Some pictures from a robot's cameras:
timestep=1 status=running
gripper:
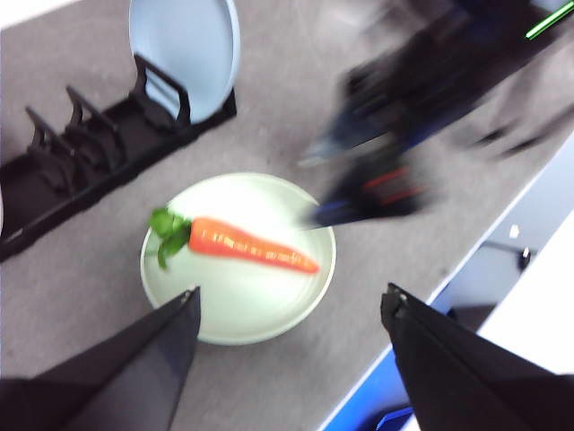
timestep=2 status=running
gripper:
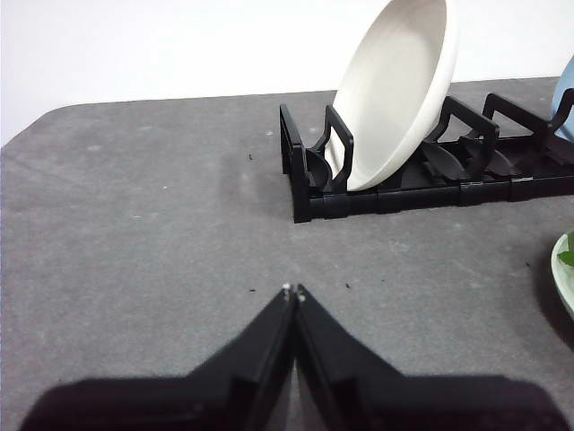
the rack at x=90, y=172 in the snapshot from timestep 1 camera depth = 19 inches.
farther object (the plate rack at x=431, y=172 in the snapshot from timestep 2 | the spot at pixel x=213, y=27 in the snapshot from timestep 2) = The spot at pixel x=213, y=27 in the snapshot from timestep 2.
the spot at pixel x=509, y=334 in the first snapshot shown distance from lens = 16 inches.
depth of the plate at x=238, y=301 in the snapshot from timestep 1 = 16 inches.
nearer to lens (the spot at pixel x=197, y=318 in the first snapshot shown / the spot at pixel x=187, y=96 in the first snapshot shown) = The spot at pixel x=197, y=318 in the first snapshot shown.
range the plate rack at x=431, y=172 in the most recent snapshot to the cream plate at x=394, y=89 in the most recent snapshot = 4 inches.
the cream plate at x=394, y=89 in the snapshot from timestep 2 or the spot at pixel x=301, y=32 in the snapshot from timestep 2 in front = The cream plate at x=394, y=89 in the snapshot from timestep 2.
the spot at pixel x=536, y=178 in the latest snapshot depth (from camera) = 16 inches.
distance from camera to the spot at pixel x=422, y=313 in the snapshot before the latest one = 4 inches.
